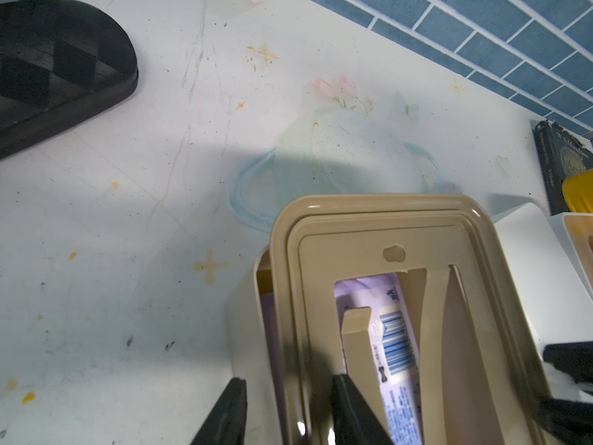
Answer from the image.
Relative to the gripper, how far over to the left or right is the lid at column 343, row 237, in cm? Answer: Right by 2.4 centimetres.
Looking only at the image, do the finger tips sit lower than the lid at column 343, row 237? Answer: Yes.
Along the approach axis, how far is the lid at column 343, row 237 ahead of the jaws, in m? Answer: 0.038 metres.
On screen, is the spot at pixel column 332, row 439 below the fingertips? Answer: Yes.
